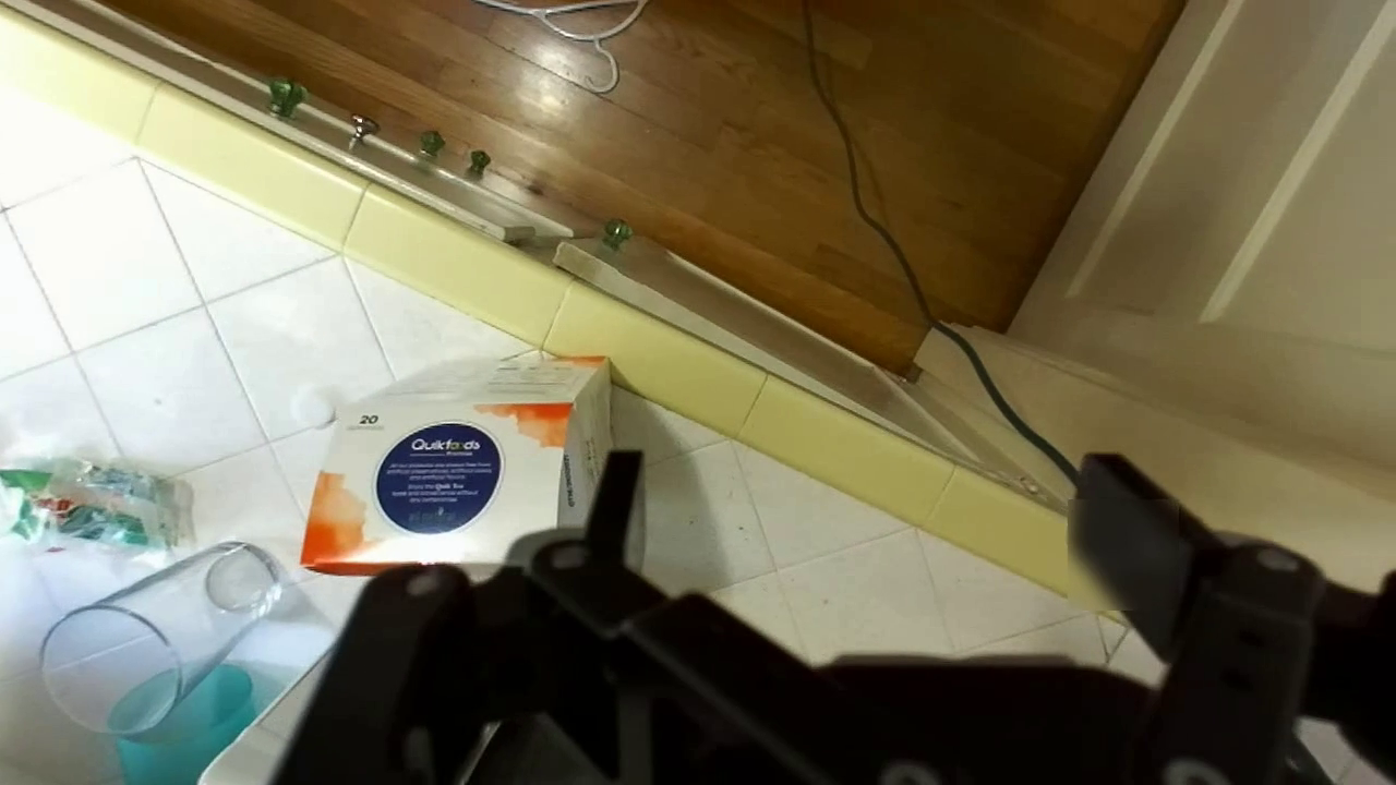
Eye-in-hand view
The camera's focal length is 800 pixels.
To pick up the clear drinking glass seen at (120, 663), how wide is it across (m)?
roughly 0.072 m

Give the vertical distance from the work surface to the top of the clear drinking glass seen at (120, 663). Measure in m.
roughly 0.139 m

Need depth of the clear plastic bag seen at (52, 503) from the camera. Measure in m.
roughly 0.586 m

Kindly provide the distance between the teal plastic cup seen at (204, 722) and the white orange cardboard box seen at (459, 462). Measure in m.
roughly 0.319 m

